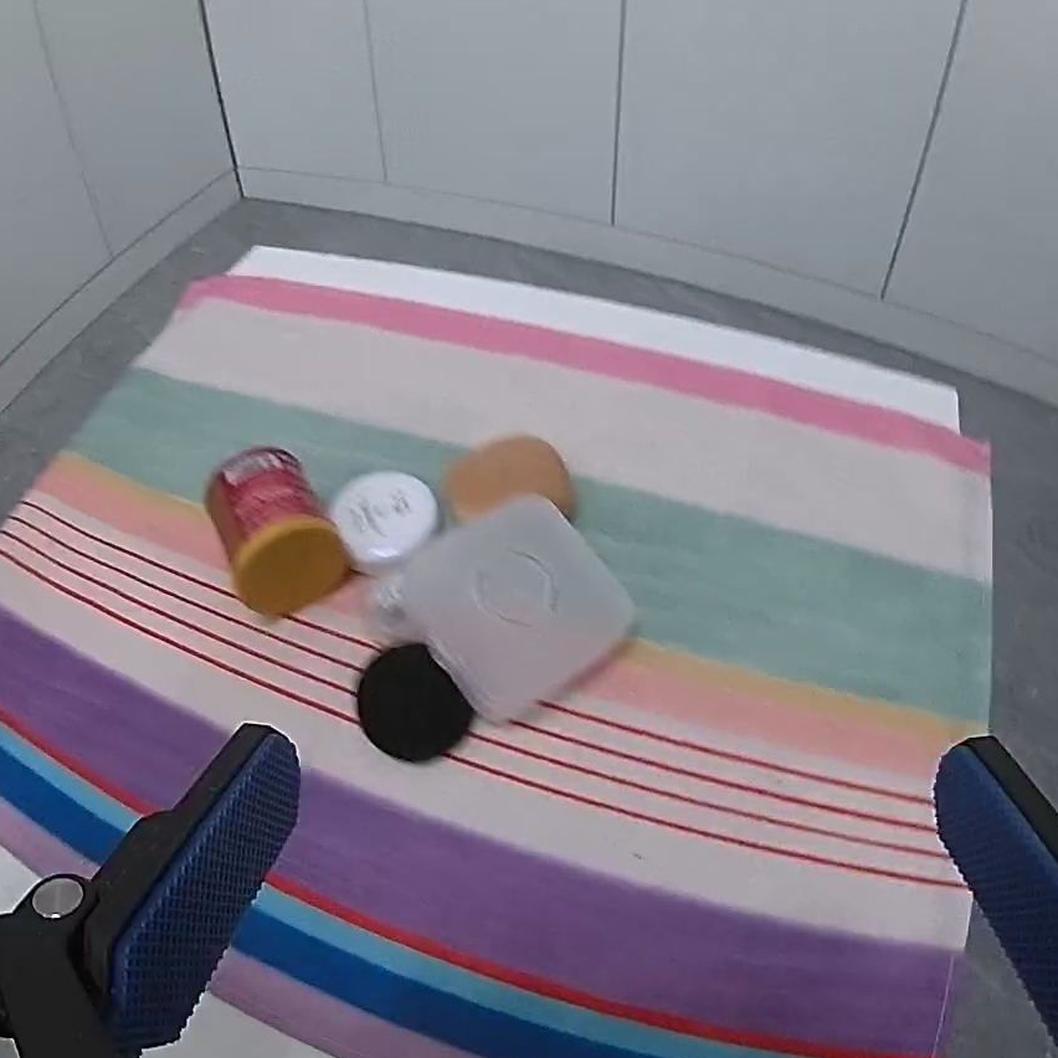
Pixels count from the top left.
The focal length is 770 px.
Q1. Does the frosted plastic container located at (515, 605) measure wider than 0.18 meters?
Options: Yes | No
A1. No

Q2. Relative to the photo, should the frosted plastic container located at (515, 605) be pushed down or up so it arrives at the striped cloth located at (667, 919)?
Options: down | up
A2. down

